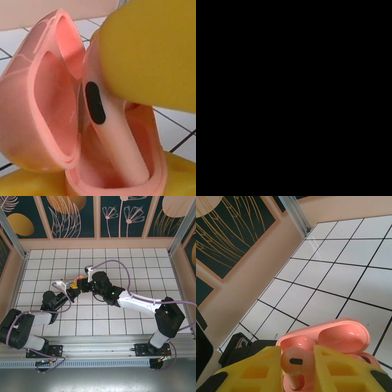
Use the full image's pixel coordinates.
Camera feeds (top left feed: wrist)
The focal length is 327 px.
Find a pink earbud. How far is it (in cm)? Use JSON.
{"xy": [119, 137], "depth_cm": 6.5}
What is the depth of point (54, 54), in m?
0.08
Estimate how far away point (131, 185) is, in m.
0.07
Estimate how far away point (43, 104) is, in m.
0.06
